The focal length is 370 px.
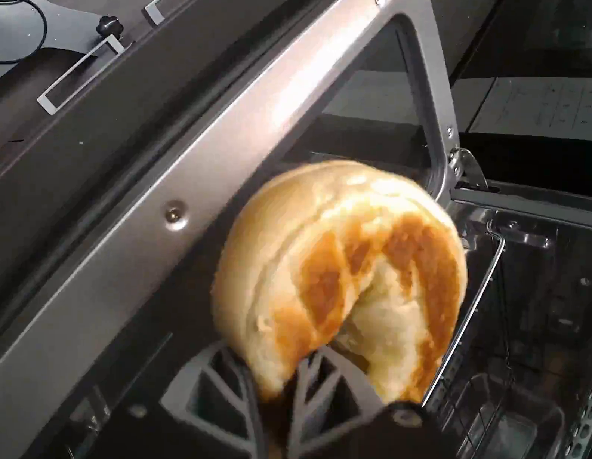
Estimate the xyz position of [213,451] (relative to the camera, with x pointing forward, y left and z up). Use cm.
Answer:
(6.2, 1.5, -4.1)

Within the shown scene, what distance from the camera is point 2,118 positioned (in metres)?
0.720

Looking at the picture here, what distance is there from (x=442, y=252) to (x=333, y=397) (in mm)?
52

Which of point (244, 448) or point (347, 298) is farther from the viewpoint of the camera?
point (347, 298)

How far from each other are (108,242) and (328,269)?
0.072 metres

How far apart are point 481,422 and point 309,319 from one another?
474 mm

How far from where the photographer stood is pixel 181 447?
0.060 metres

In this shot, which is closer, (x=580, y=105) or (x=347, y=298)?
(x=347, y=298)

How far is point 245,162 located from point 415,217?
0.233ft

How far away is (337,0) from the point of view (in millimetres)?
155

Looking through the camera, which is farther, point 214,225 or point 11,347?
point 214,225

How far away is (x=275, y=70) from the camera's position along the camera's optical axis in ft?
0.460

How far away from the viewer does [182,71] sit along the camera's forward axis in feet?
0.630

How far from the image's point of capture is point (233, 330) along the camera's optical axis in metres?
0.078

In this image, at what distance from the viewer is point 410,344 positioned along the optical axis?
0.362 feet

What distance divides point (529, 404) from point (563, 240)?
28.2cm

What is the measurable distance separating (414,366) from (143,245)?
3.87 inches

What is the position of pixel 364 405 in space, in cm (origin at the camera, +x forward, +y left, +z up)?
(7.4, -1.5, -3.7)

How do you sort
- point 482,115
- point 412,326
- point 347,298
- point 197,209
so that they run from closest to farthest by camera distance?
point 347,298 < point 412,326 < point 197,209 < point 482,115

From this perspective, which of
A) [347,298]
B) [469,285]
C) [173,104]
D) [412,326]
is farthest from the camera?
[469,285]

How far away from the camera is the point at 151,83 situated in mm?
182

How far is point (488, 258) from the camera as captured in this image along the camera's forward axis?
26.4 cm

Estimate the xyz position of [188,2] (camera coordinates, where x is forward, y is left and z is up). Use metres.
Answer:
(0.190, 0.058, 0.127)
